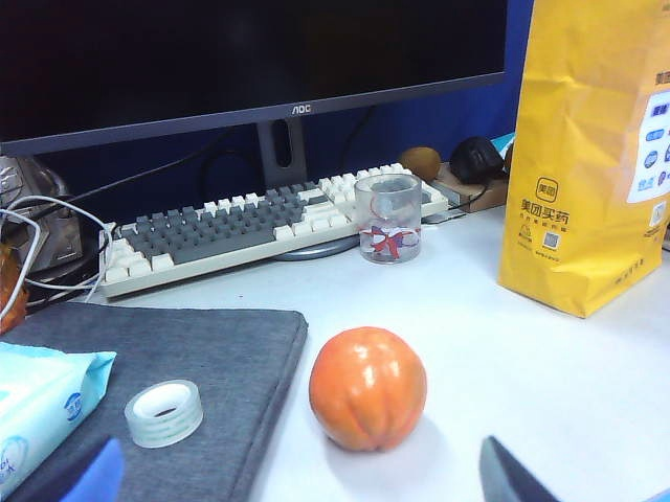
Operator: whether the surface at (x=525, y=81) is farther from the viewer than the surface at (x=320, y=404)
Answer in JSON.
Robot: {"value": true}
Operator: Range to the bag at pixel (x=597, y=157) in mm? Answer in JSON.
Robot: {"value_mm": 373}
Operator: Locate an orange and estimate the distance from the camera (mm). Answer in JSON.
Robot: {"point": [366, 388], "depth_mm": 278}
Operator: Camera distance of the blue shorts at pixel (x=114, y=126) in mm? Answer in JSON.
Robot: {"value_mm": null}
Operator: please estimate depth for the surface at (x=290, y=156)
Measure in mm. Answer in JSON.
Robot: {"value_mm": 697}
